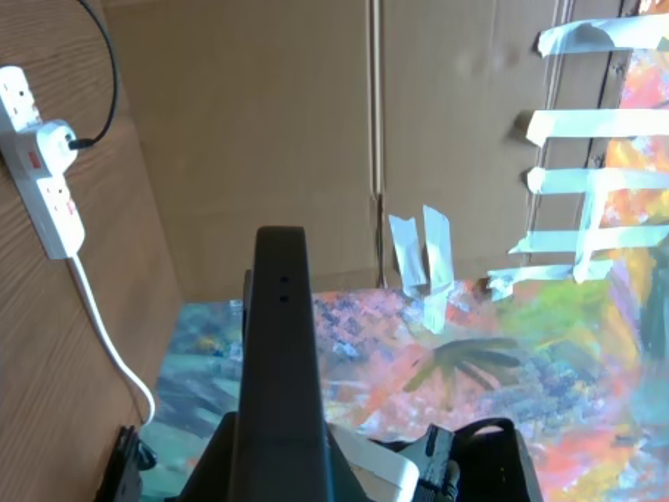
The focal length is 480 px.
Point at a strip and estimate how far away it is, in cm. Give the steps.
Position in the image: (631, 31)
Endpoints: (538, 38), (667, 32)
Size in pixels = √((667 − 538)² + (38 − 32)²) = 129 px
Physical size ≈ 20.5 cm
Distance from the camera = focal length × physical size / size in pixels = 480 × 20.5 / 129 = 76.3 cm
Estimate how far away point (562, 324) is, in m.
1.122
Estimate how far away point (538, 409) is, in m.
1.261
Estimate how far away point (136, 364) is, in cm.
76.8
